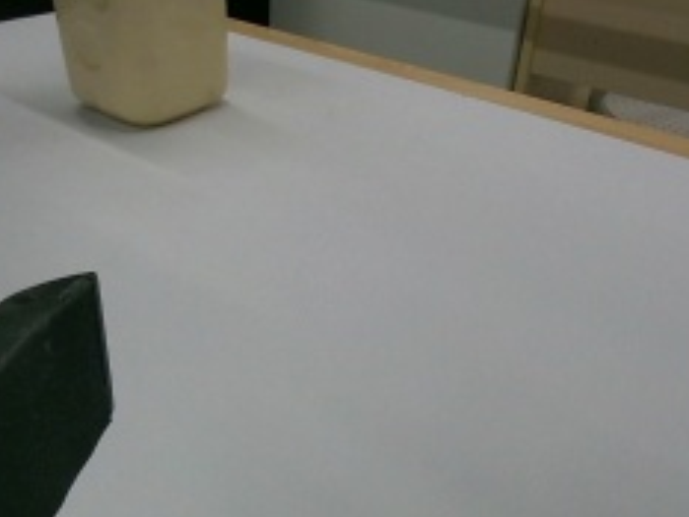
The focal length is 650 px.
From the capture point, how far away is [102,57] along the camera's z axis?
0.371 meters

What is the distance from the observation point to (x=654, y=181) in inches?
14.35

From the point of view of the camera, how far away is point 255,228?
30.1 cm

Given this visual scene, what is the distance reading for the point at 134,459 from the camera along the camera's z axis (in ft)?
0.618

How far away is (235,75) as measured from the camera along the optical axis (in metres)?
0.484

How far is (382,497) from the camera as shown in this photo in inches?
7.13

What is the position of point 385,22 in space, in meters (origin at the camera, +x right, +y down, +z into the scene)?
(0.106, -0.602, 1.630)

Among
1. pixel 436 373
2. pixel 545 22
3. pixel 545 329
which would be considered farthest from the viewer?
pixel 545 22

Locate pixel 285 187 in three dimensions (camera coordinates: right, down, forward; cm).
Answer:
(-3.1, -3.7, 33.6)

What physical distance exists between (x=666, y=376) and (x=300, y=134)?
0.823 ft

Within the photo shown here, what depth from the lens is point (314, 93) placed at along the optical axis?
460 mm

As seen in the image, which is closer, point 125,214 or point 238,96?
point 125,214

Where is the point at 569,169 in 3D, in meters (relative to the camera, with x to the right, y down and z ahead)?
(0.130, -0.051, 0.372)

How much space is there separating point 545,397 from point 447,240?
0.329ft

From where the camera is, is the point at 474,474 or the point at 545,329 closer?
the point at 474,474

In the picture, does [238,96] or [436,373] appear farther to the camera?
[238,96]

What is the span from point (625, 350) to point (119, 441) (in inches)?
7.09

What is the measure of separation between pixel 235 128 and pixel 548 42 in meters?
1.264

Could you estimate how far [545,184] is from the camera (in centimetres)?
35.3

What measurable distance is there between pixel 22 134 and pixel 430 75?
1.120 feet

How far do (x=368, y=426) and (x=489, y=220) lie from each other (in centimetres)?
15.0

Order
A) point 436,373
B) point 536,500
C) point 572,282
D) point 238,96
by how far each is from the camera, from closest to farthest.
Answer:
1. point 536,500
2. point 436,373
3. point 572,282
4. point 238,96

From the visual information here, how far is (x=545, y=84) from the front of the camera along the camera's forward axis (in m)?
1.575
